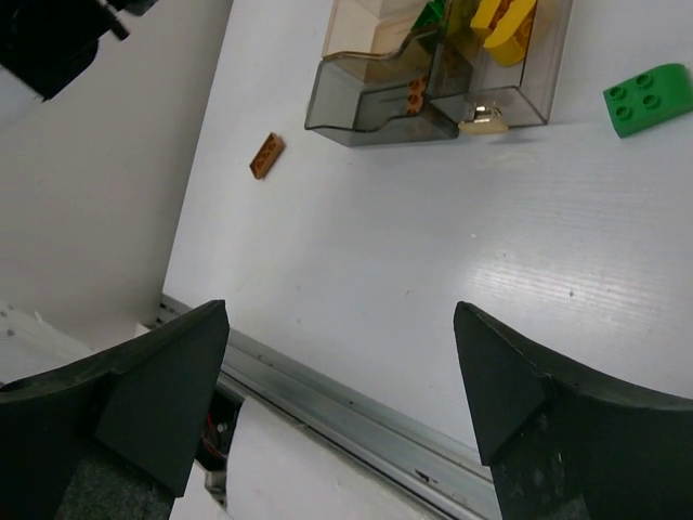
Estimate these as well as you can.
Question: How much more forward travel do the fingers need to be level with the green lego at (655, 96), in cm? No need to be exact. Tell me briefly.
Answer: Approximately 18 cm.

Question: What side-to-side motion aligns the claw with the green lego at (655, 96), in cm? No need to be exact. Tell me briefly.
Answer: Best guess: 20 cm right.

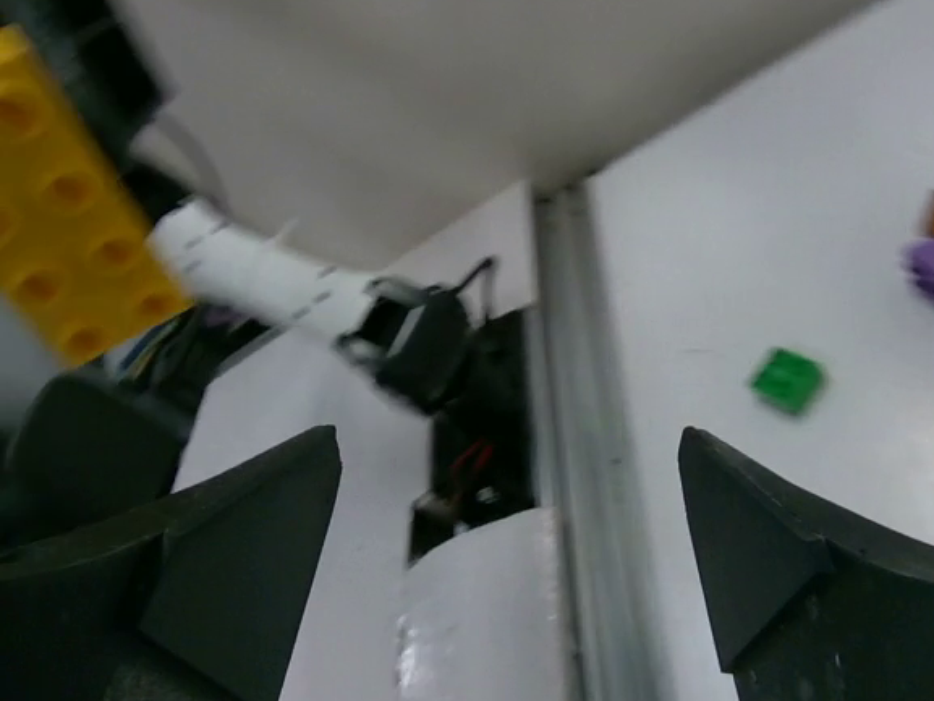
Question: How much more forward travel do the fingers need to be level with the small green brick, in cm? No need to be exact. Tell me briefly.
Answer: Approximately 16 cm.

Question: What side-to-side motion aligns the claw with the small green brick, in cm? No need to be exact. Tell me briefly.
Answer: Best guess: 16 cm right.

